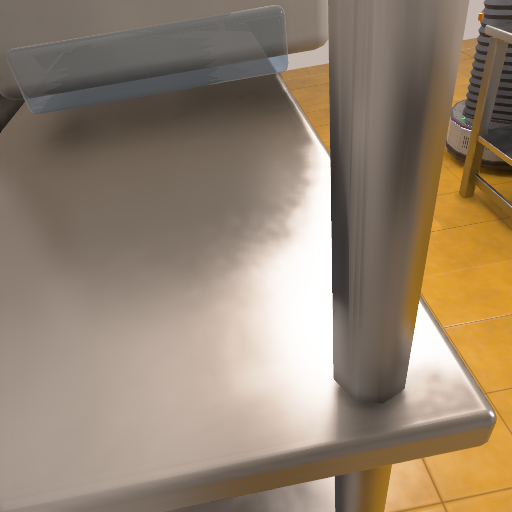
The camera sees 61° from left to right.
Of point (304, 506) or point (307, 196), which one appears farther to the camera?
point (304, 506)

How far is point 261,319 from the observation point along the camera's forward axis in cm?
20.7

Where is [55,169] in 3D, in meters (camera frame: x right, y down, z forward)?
(-0.170, -0.073, 0.366)

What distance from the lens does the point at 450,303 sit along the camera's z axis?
181.7 centimetres

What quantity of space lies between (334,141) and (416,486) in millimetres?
1453

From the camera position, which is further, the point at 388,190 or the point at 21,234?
the point at 21,234

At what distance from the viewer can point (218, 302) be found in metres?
0.219

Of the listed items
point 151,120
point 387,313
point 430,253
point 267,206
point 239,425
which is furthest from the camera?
point 430,253

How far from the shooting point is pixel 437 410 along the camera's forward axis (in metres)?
0.161

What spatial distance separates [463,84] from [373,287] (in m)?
4.172

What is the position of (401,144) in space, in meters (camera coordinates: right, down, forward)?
(0.033, -0.026, 0.099)

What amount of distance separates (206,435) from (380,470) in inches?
3.71

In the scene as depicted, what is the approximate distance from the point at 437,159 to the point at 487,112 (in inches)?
91.87

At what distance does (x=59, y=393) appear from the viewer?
18.8 cm

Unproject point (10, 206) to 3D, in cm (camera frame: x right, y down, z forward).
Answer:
(-18.5, -3.7, 32.5)

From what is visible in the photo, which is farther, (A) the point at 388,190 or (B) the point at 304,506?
(B) the point at 304,506

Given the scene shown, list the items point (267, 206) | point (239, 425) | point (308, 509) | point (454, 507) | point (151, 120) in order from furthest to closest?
1. point (454, 507)
2. point (308, 509)
3. point (151, 120)
4. point (267, 206)
5. point (239, 425)

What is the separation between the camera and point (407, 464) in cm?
133.9

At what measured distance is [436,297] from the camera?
1852 mm

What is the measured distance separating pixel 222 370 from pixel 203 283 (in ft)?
0.192

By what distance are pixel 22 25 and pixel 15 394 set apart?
0.343 meters

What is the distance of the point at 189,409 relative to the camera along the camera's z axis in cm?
17.4

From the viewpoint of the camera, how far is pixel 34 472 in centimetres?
16.2
